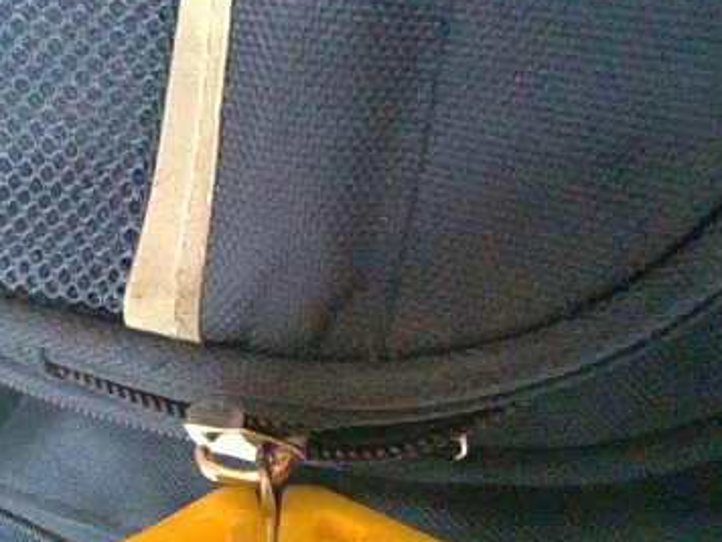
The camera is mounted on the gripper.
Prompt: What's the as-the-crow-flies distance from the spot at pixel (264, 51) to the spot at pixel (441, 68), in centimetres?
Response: About 1.8 cm

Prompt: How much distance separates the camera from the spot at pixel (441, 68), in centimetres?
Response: About 8.4 cm

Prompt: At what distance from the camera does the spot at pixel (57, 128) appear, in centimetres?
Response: About 8.7 cm

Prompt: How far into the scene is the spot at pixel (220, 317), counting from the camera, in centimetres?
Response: About 8.9 cm

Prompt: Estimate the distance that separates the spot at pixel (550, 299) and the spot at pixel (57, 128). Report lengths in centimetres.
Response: About 5.8 cm

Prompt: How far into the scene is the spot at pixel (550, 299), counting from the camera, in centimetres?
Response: About 8.9 cm

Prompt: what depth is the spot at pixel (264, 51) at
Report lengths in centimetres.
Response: About 8.2 cm

